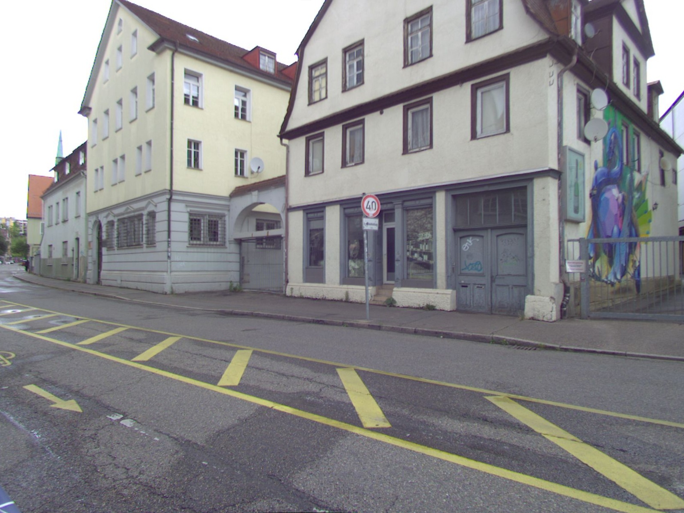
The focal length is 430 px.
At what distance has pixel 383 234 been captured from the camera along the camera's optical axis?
13.4 metres

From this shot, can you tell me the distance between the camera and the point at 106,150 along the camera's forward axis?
59.1 feet

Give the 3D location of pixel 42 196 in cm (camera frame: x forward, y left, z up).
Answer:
(2357, 1748, 339)

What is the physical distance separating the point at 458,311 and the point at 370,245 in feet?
11.5

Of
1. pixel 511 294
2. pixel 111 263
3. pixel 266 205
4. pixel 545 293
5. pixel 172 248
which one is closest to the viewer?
pixel 511 294

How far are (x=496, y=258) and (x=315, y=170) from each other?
675cm

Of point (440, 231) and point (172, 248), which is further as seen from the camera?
point (172, 248)

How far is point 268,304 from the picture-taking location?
12727 millimetres

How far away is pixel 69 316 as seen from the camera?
31.8ft

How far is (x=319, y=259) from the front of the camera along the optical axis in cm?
1500

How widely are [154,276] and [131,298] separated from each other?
4.63m

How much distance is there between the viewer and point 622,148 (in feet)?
71.5

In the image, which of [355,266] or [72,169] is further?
[72,169]

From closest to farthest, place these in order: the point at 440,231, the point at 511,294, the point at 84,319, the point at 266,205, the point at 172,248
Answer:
the point at 84,319, the point at 511,294, the point at 440,231, the point at 266,205, the point at 172,248

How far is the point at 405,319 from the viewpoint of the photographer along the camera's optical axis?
10.2 meters

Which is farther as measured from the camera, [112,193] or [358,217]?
[112,193]

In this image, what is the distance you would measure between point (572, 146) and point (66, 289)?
2057 centimetres

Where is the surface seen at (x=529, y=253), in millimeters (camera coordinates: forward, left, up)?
(12895, -5435, 92)

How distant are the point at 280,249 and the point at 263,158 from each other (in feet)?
12.3

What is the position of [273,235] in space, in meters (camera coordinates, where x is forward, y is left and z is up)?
(16.33, 2.64, 0.78)

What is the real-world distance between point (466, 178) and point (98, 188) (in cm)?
1612

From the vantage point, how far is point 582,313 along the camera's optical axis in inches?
439

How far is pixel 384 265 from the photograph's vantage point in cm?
1311
